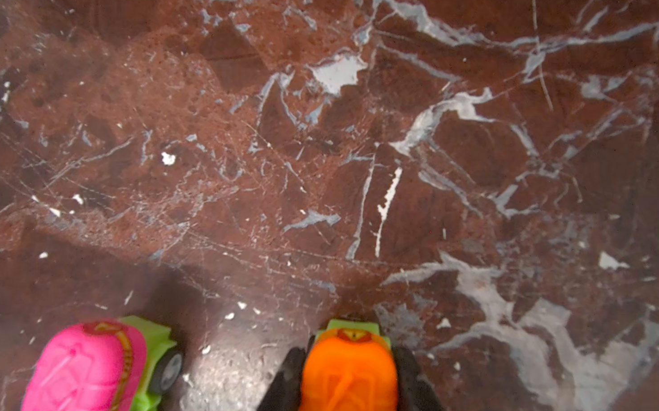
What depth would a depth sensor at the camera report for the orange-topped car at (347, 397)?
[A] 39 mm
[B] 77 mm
B
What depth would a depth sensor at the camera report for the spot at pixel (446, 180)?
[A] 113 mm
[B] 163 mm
A
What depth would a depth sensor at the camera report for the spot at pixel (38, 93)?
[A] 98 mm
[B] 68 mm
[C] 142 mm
C
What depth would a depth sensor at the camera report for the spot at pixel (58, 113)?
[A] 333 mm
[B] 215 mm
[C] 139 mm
C
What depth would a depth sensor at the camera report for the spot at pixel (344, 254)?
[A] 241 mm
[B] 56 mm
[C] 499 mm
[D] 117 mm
D
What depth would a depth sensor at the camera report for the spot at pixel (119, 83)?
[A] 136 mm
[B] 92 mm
A
